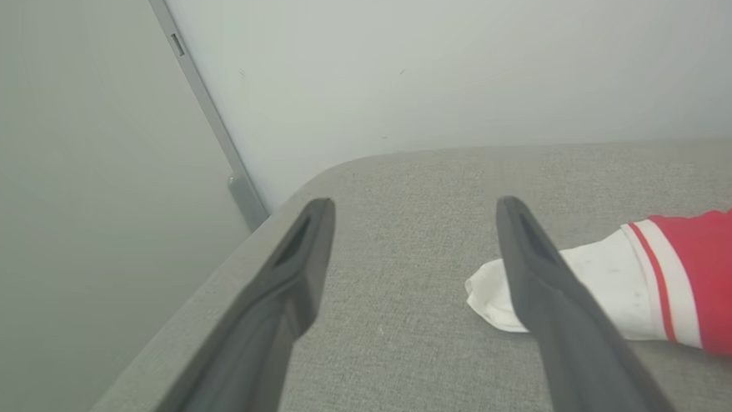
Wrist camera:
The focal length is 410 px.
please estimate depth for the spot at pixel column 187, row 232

780 mm

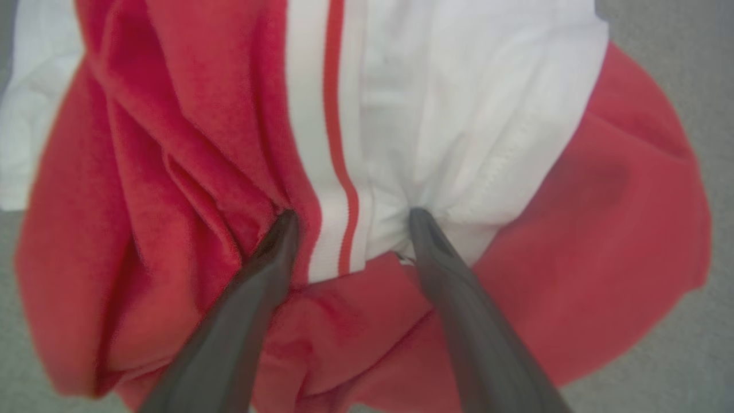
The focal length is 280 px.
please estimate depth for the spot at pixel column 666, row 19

113 mm

